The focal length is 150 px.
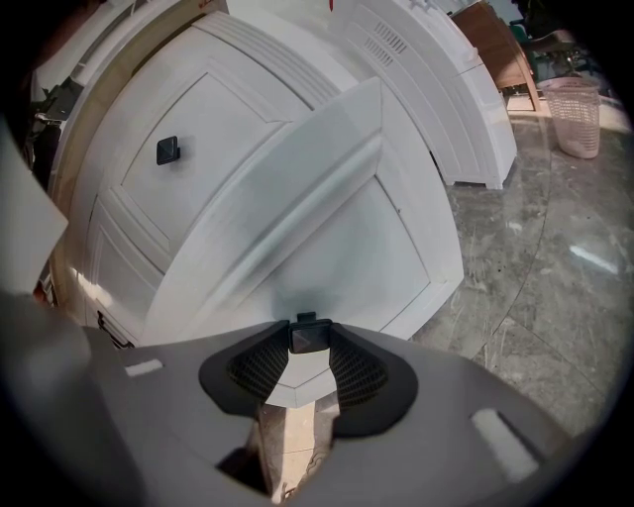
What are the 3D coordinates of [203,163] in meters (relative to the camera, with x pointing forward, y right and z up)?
(0.140, -0.129, 0.102)

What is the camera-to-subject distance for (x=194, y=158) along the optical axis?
13.5cm

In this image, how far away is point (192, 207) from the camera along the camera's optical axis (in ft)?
0.496

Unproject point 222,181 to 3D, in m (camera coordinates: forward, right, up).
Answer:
(0.151, -0.105, 0.080)

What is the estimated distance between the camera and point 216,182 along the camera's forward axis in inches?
5.89

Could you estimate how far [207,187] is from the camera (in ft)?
0.490

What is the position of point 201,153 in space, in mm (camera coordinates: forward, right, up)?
(135, -132, 114)

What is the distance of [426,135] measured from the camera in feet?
1.401

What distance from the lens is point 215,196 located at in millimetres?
153

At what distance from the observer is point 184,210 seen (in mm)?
150

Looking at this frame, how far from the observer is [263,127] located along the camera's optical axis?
0.460 ft

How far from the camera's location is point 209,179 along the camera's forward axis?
147 millimetres
